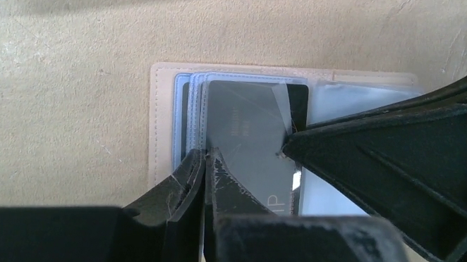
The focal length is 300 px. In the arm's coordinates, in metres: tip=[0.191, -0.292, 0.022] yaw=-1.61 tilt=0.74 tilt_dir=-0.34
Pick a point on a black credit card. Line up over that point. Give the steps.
Black credit card: pixel (247, 132)
Going straight down, the gripper lands at: (199, 146)
Gap right in the image ≈ 0.025 m
Gap up in the image ≈ 0.008 m
Image right, in the arm's axes = (cos(yaw), sin(yaw)) = (cos(-1.61), sin(-1.61)) = (-0.039, -0.999)
Image up, in the arm's axes = (-sin(yaw), cos(yaw)) = (0.999, -0.039)
Move = gap right * image right + gap up * image up = 0.025 * (-0.039, -0.999) + 0.008 * (0.999, -0.039) = (0.007, -0.025) m
New position = tip + move = (0.191, -0.292) + (0.007, -0.025) = (0.198, -0.317) m
Length of the move = sqrt(0.007^2 + (-0.025)^2) = 0.026 m
Lined up to begin with (within 0.02 m)? 0.026 >= 0.02, so no
